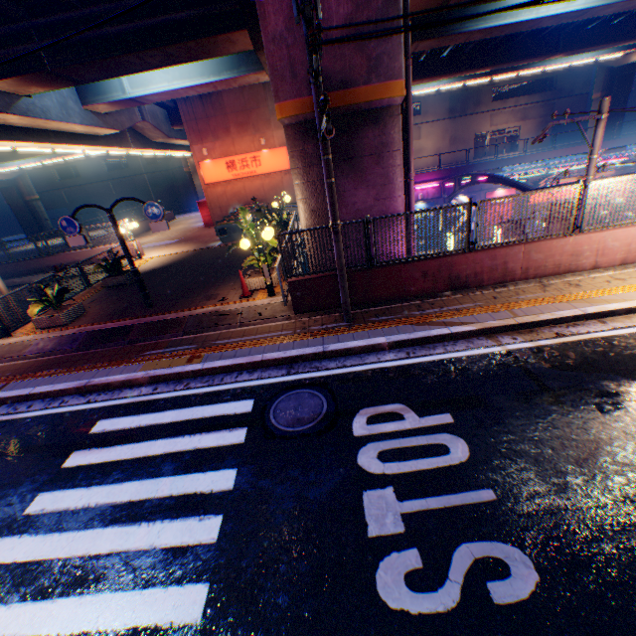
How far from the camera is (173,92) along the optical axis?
16094 mm

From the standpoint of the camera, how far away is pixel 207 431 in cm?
560

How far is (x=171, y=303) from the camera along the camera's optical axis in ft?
35.4

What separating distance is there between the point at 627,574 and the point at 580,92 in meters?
61.4

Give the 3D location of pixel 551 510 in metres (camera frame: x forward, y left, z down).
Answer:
(3.61, -2.64, 2.18)

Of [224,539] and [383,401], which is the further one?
[383,401]

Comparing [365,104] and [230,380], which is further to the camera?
[365,104]

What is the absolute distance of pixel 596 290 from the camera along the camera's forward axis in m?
7.38

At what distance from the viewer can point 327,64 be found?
7.57 meters

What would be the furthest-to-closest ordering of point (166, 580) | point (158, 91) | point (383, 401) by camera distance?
point (158, 91), point (383, 401), point (166, 580)

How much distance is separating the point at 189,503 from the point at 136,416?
2.67m

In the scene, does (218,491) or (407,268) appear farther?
(407,268)

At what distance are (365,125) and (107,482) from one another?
9339mm

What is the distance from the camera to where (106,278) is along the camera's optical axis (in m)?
13.6

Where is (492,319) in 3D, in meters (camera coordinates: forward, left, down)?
(6.99, -3.83, 0.03)

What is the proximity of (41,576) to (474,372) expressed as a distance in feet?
22.6

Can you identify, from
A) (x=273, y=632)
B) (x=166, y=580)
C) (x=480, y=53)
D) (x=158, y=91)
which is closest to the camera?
(x=273, y=632)

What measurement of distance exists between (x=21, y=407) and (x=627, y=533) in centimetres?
1068

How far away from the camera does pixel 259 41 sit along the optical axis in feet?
31.5

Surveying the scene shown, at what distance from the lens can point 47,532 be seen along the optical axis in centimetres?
436

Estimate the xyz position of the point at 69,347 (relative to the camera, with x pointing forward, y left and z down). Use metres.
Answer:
(9.12, 7.14, 0.84)

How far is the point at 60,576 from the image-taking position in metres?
3.81

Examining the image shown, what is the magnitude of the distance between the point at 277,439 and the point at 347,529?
180 cm
